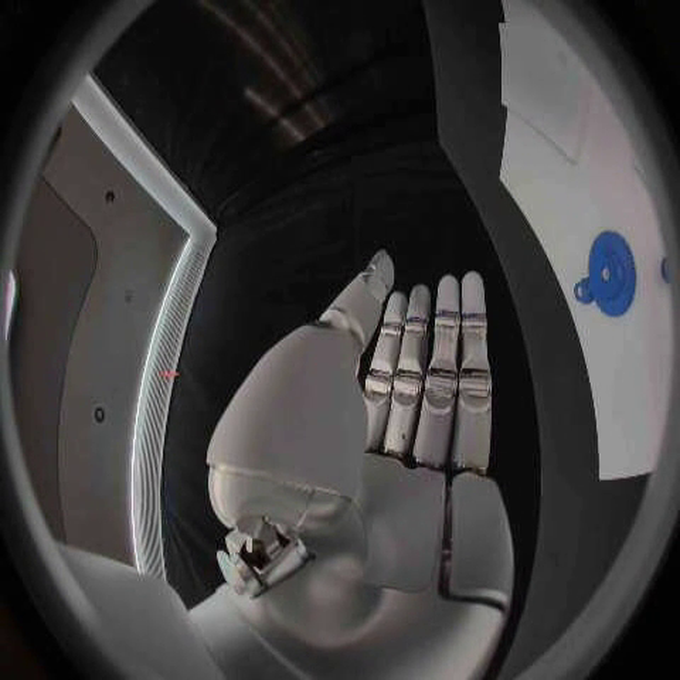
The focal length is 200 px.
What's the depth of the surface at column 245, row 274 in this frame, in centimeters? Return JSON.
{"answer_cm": 111.1}
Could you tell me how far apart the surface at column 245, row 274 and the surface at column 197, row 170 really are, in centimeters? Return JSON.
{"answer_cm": 90.6}
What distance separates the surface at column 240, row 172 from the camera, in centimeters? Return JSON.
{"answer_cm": 112.0}
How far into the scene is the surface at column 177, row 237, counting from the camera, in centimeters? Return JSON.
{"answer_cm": 113.1}
